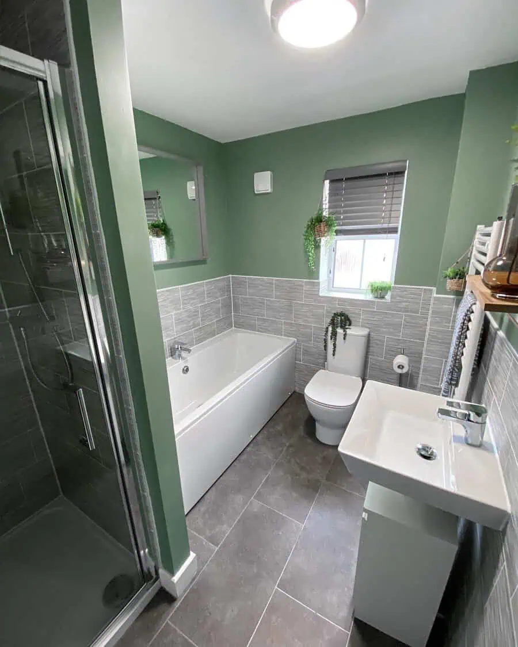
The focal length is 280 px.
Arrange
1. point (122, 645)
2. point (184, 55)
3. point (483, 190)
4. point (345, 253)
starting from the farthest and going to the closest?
point (345, 253) → point (483, 190) → point (184, 55) → point (122, 645)

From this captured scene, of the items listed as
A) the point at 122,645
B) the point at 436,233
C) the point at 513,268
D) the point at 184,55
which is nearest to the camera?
the point at 513,268

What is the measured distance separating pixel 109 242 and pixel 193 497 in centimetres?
155

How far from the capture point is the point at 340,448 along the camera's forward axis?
3.29 ft

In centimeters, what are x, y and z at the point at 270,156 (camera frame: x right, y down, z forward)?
(10, -147, 245)

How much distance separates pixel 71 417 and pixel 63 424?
16 cm

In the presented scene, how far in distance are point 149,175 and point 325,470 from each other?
251cm

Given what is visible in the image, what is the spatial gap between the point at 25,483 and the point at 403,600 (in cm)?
209

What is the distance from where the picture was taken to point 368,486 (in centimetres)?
120

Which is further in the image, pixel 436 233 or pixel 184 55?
pixel 436 233

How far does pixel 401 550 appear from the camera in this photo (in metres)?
1.00

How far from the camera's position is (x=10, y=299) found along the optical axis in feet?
4.86

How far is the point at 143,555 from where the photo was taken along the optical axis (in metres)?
1.32

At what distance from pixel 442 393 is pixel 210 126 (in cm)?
249

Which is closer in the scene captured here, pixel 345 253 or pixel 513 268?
pixel 513 268

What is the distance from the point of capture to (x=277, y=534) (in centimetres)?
155

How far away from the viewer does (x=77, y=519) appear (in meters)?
1.68

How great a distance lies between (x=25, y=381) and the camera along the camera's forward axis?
5.40 ft

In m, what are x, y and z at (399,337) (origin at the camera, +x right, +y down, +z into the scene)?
(1.15, 0.11, 2.28)

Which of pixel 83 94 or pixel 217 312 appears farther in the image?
pixel 217 312

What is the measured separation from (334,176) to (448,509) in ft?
7.37

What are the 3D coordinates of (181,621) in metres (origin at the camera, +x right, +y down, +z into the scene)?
(-0.34, 1.29, 1.21)

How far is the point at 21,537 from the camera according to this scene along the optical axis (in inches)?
63.1
